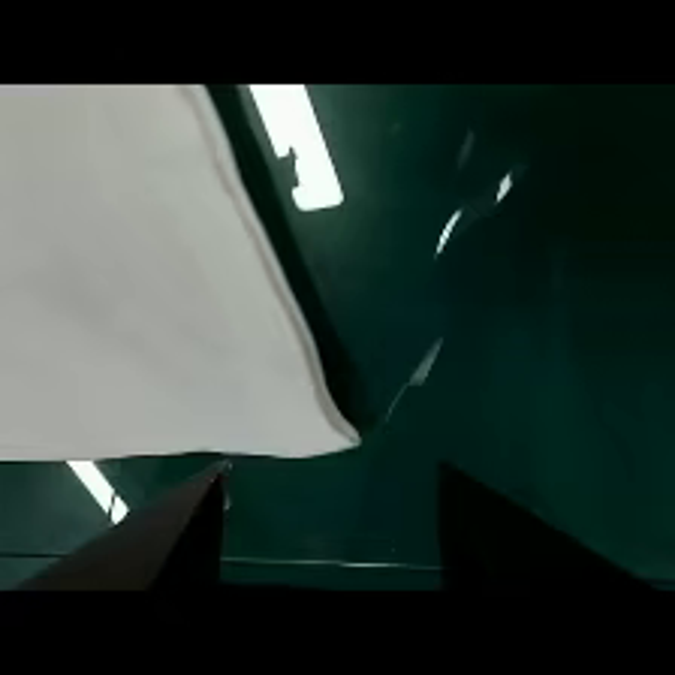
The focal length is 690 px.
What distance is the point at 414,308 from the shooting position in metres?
0.223

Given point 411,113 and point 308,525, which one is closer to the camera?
point 411,113

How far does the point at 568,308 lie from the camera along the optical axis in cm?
21.1

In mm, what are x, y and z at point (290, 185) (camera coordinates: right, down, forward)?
(-1, -57, 206)

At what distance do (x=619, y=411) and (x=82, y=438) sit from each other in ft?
0.678

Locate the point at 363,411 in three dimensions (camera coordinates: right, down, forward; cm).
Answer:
(2.6, 1.3, 25.3)

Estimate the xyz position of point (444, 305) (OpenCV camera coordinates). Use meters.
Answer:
(0.048, -0.022, 0.219)

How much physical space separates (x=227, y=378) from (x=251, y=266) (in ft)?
0.163

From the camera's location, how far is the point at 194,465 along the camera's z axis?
290 millimetres

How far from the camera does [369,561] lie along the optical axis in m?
0.305

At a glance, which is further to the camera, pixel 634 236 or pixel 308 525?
pixel 308 525

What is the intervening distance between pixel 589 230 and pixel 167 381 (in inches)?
5.95

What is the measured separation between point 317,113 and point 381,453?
0.128m

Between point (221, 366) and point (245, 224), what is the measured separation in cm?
5.9

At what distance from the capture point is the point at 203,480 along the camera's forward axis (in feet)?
0.508

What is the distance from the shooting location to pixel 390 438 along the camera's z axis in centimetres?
25.8

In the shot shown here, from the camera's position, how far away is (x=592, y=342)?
215 millimetres

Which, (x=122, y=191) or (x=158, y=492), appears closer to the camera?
(x=122, y=191)

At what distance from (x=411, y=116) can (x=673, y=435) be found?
0.450 ft

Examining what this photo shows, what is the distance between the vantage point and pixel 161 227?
0.705ft

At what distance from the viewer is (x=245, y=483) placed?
291mm
